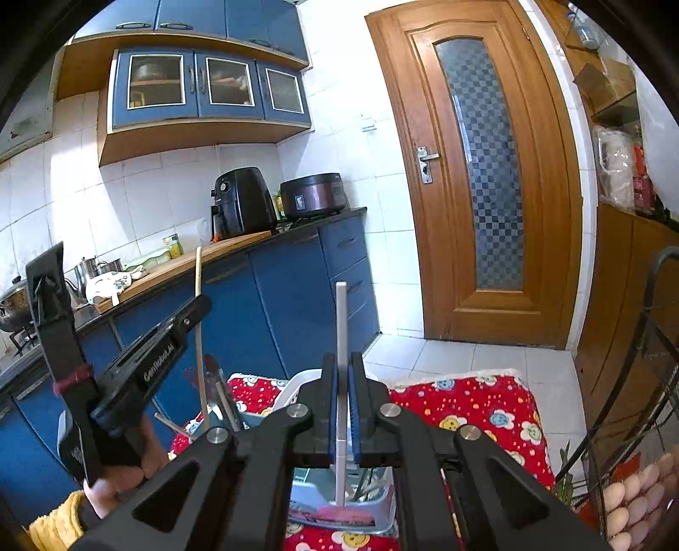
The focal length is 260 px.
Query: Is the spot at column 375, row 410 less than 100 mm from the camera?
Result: Yes
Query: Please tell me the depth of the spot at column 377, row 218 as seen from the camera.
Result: Approx. 1347 mm
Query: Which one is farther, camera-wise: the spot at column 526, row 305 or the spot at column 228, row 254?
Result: The spot at column 526, row 305
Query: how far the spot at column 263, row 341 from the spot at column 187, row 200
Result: Approx. 781 mm
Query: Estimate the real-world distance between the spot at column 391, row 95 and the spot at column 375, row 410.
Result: Approx. 1378 mm
